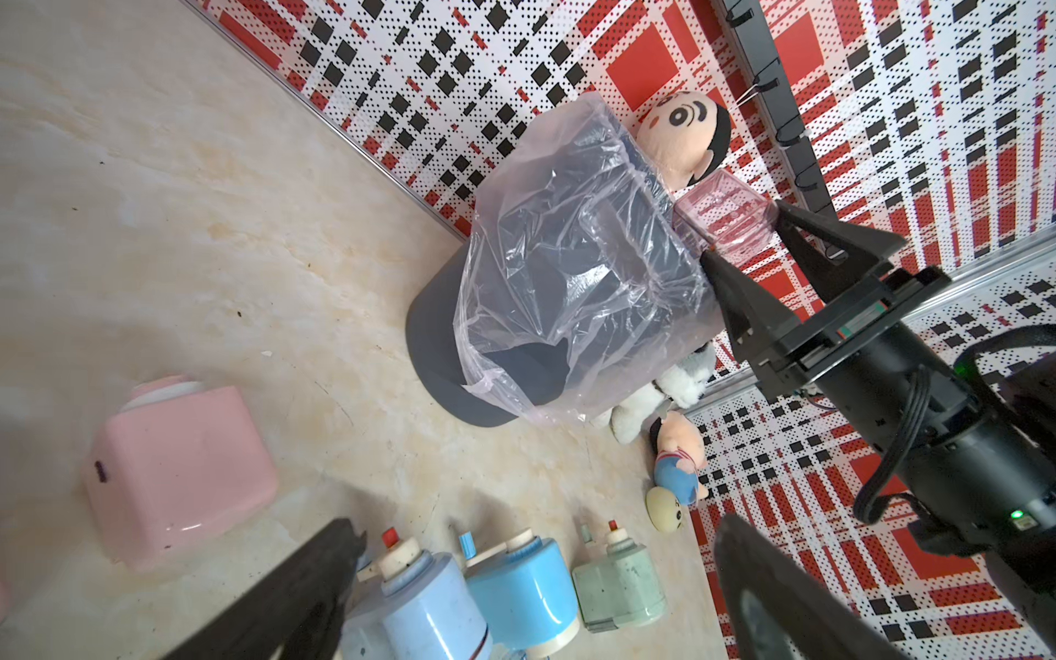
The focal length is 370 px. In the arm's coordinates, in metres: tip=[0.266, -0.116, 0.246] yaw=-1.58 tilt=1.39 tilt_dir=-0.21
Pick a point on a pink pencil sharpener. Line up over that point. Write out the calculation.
Pink pencil sharpener: pixel (177, 471)
Where the gripper would land: (211, 657)
Offset right in the picture: about -0.066 m
Offset up in the picture: about 0.048 m
Picture right, in the arm's axes = (cos(yaw), sin(yaw)) = (cos(-1.58), sin(-1.58)) = (-0.009, -1.000)
Picture up, in the arm's axes = (-sin(yaw), cos(yaw)) = (1.000, -0.009)
Move = offset right * picture right + offset up * picture up = -0.066 * (-0.009, -1.000) + 0.048 * (1.000, -0.009) = (0.049, 0.066) m
Goal = tip + move = (0.266, -0.116) + (0.049, 0.066) = (0.315, -0.050) m
Distance to move = sqrt(0.049^2 + 0.066^2) = 0.082 m
Lined up before the move (within 0.02 m)? 0.082 >= 0.02, so no
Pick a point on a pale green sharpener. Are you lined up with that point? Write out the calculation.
Pale green sharpener: pixel (617, 583)
Where the gripper would land: (211, 657)
Offset right in the picture: about 0.325 m
Offset up in the picture: about 0.085 m
Picture right, in the arm's axes = (cos(yaw), sin(yaw)) = (cos(-1.58), sin(-1.58)) = (-0.009, -1.000)
Picture up, in the arm's axes = (-sin(yaw), cos(yaw)) = (1.000, -0.009)
Move = offset right * picture right + offset up * picture up = 0.325 * (-0.009, -1.000) + 0.085 * (1.000, -0.009) = (0.082, -0.326) m
Goal = tip + move = (0.266, -0.116) + (0.082, -0.326) = (0.348, -0.442) m
Distance to move = sqrt(0.082^2 + (-0.326)^2) = 0.336 m
Lined up (within 0.02 m)? 0.336 >= 0.02, so no
